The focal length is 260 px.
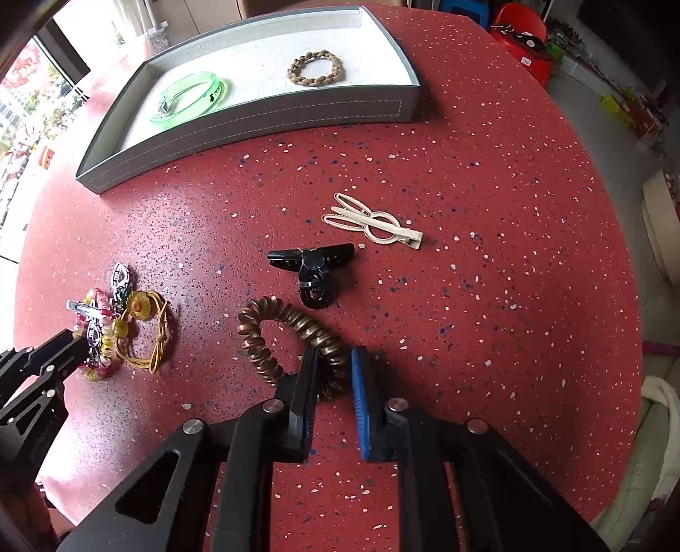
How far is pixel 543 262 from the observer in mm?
135

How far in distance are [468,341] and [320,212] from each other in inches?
4.21

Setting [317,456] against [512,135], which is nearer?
[317,456]

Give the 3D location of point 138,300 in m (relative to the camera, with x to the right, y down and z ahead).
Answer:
(-0.120, 0.013, 0.123)

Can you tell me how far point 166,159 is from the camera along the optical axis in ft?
0.509

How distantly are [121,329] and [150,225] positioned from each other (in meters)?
0.074

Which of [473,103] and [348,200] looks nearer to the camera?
[348,200]

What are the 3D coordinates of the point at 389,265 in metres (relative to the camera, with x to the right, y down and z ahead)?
(0.026, -0.006, 0.135)

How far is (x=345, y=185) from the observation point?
148 millimetres

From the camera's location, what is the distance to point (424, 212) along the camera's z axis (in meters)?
0.143

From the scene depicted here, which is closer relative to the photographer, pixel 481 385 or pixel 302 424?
pixel 302 424

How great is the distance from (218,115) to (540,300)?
23.2cm

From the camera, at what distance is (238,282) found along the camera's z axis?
134 mm

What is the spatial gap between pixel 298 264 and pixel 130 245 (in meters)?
0.132

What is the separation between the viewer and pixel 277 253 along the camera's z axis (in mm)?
122

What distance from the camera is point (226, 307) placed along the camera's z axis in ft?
0.430

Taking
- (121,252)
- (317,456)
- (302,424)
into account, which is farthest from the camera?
(121,252)

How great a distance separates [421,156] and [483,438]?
0.518 ft

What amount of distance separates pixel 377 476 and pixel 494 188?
7.41 inches

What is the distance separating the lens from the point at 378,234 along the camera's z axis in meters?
0.139

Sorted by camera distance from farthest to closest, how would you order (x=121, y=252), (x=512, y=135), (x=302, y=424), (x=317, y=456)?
(x=512, y=135) > (x=121, y=252) > (x=317, y=456) > (x=302, y=424)

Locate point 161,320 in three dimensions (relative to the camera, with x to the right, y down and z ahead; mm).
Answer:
(-102, 24, 123)

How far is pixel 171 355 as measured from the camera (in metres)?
0.124
